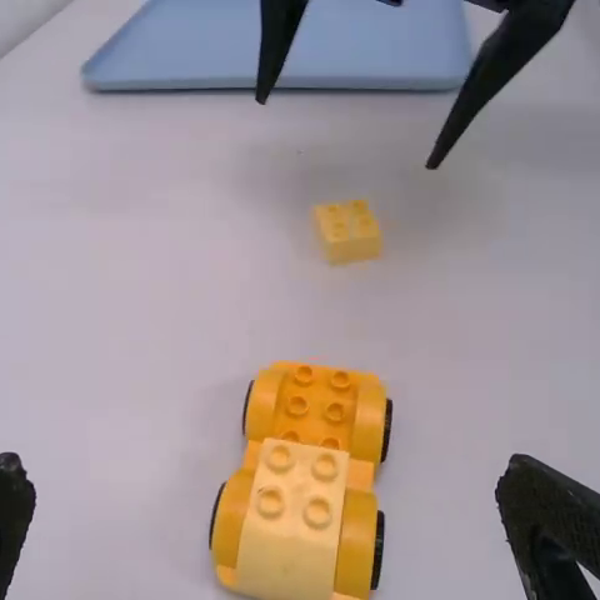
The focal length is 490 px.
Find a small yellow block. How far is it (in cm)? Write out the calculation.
Pixel: (346, 228)
Endpoints: (319, 236), (378, 226)
Size in pixels = √((378 − 319)² + (236 − 226)²) = 60 px
Physical size ≈ 3.5 cm
Distance from the camera = focal length × physical size ÷ size in pixels = 490 × 3.5 ÷ 60 = 28.6 cm
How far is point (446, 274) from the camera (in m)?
0.279
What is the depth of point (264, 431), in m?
0.199
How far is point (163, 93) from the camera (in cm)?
46.4
